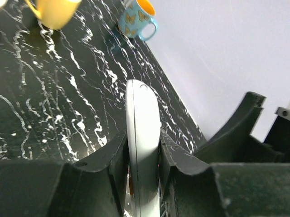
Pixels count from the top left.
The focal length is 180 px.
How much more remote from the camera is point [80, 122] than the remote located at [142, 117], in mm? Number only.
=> 294
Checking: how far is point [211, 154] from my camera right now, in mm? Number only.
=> 207
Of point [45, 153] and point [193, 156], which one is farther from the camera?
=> point [45, 153]
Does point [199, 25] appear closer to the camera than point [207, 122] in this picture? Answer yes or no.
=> Yes.
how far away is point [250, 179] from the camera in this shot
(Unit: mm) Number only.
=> 32
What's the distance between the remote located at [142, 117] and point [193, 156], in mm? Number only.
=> 32
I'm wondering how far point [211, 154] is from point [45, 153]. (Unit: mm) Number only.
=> 285
